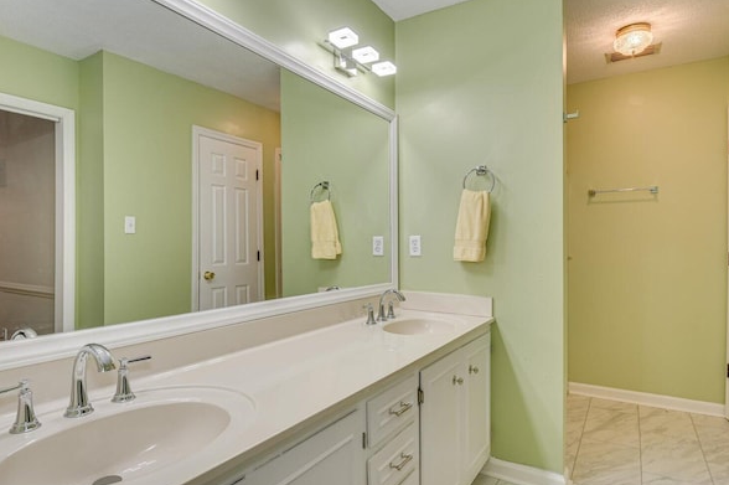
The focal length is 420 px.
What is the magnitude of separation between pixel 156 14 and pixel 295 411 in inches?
48.0

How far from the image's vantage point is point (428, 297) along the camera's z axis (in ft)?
7.84

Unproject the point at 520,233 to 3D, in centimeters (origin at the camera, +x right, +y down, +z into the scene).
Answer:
(78, -4, 216)

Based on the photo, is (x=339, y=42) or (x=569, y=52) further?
(x=569, y=52)

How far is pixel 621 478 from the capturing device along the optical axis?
2.21 m

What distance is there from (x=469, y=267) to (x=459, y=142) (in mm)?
680

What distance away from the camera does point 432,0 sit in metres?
2.29

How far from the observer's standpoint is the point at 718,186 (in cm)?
294

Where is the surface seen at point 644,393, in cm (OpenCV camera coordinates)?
(206, 112, 319)

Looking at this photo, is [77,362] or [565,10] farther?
[565,10]

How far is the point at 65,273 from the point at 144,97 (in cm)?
56

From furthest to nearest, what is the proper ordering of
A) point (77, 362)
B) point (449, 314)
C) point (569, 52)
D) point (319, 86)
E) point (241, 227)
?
point (569, 52) → point (449, 314) → point (319, 86) → point (241, 227) → point (77, 362)

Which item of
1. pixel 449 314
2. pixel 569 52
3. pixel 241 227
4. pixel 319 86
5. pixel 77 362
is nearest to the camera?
pixel 77 362

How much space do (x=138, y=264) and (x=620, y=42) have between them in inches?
111

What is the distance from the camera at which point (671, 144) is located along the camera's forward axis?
308cm

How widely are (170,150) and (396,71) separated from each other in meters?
1.54

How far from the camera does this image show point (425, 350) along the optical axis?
1.55 meters

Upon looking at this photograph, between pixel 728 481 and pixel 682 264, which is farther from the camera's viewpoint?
pixel 682 264

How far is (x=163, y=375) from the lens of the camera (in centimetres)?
123

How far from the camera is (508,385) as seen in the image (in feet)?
7.21

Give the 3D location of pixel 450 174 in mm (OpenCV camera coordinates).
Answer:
(471, -374, 2334)

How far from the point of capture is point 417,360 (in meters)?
1.44

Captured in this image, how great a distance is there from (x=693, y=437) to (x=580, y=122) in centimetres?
228
